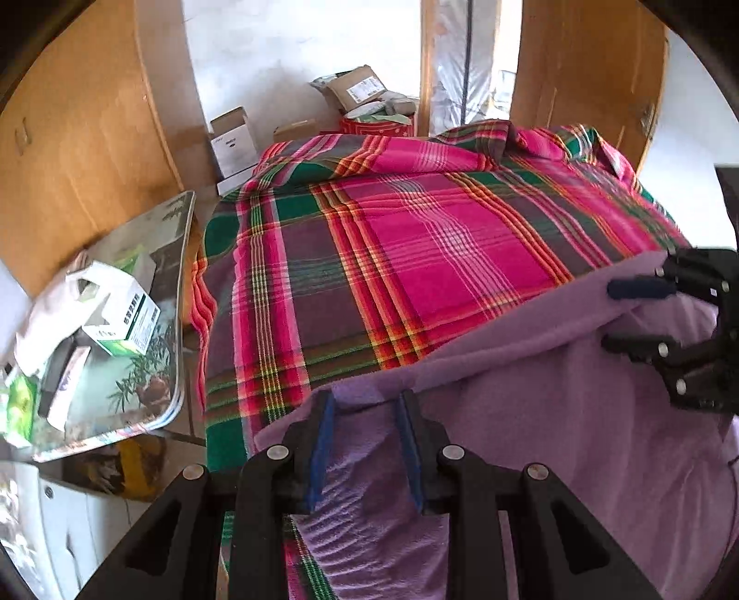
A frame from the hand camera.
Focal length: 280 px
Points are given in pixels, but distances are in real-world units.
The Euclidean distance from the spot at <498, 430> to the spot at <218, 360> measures 15.4 cm.
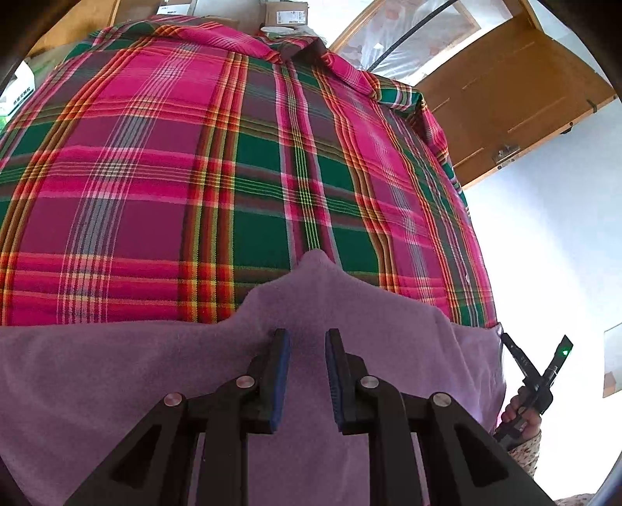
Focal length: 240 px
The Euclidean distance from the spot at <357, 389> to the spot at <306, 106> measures 27.6 cm.
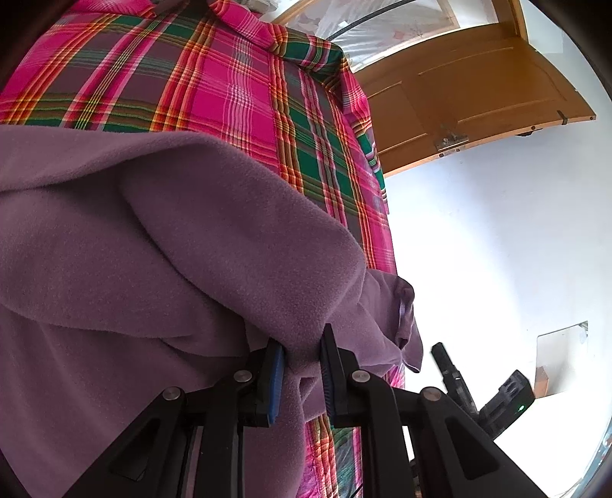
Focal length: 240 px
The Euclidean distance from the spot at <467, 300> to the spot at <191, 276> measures 136.8 cm.
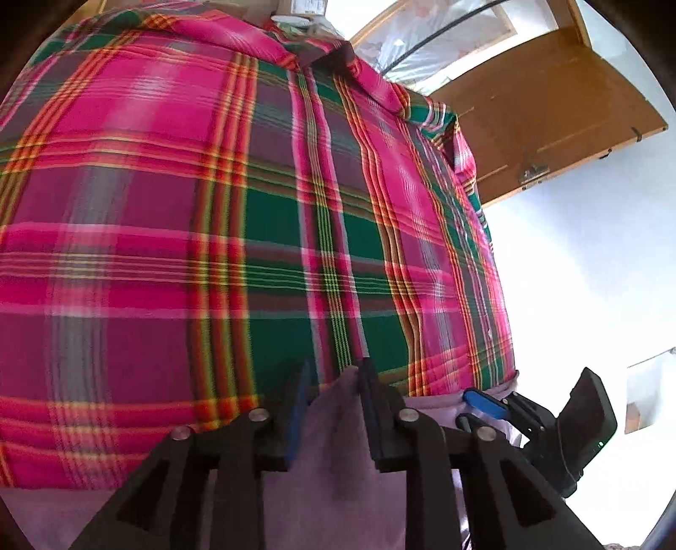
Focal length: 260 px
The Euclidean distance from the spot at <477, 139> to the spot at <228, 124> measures 148.4 cm.
